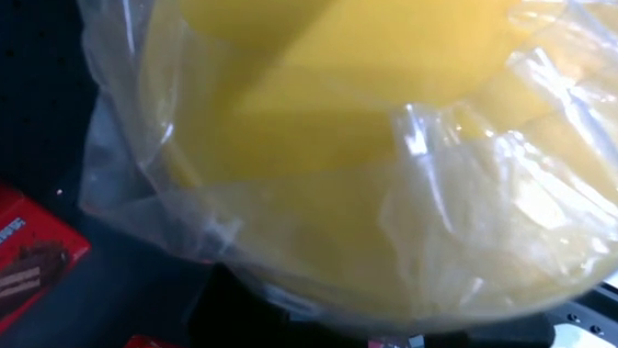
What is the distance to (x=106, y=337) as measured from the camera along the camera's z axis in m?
0.300

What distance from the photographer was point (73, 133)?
0.312 meters

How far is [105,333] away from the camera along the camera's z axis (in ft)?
0.987

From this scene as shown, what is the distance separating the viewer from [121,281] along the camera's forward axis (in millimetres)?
321

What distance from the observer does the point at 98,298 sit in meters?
0.311

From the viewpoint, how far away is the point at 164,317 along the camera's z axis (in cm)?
31.2

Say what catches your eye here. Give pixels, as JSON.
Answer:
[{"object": "wrapped lid", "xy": [408, 156]}]
